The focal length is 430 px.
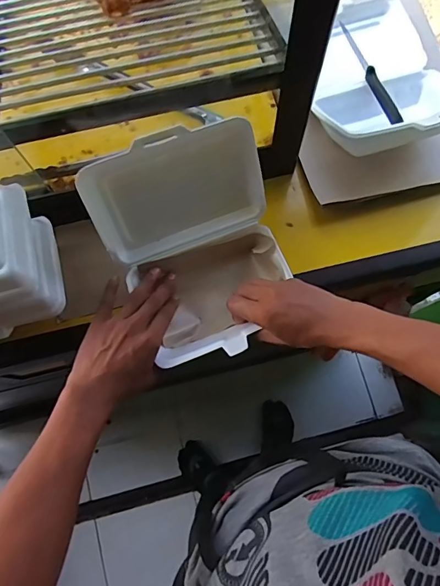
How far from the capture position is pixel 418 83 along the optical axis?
58.2 cm

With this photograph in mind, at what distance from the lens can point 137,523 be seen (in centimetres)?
126.7

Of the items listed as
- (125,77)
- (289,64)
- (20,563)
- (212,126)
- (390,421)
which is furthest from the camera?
(390,421)

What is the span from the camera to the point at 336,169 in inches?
22.14

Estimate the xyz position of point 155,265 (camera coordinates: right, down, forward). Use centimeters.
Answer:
(-7.8, -3.3, 52.2)

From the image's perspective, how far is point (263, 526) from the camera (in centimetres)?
34.3

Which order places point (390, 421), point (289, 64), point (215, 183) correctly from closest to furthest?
point (289, 64), point (215, 183), point (390, 421)

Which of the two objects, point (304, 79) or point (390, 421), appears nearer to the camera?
point (304, 79)

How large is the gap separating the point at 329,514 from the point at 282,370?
1.001 m

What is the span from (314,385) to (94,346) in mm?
980

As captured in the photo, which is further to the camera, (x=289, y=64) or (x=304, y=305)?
(x=304, y=305)

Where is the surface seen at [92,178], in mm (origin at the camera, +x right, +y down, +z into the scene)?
(-135, -121, 457)

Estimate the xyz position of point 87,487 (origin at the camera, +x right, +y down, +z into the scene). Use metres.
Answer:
(-0.382, 0.562, 1.244)

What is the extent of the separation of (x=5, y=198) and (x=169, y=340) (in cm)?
23.1

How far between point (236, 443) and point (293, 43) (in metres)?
1.116

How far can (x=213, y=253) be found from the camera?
1.761 ft

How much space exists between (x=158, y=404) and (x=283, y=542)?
3.317 ft

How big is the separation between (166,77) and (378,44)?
305mm

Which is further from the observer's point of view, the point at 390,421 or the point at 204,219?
the point at 390,421

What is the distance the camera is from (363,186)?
0.559m

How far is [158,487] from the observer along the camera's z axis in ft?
4.164

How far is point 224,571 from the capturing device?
33.6 centimetres

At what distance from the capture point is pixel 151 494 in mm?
1262
